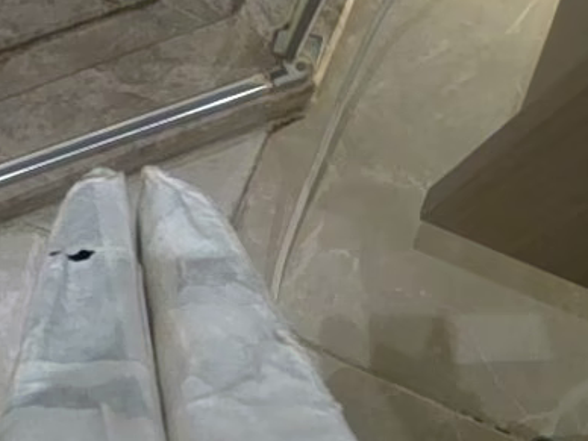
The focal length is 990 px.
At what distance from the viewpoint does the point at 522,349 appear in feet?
2.200

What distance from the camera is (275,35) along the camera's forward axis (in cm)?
66.2

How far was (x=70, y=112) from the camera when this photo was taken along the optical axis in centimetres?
61.4

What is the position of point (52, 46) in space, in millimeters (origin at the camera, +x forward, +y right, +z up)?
(635, -159, 115)

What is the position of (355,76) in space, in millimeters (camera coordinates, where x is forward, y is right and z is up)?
(702, 36, 97)

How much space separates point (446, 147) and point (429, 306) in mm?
111

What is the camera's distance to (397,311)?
0.657 meters

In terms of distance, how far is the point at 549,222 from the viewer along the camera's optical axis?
1.485 feet

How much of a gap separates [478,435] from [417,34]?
27.5 cm

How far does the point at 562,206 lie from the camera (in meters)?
0.434

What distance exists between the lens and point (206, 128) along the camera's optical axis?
644mm

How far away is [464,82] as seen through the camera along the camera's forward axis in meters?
0.728

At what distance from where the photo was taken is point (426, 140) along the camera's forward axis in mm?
704

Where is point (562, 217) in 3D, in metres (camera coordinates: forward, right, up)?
(0.446, 0.105, 0.001)
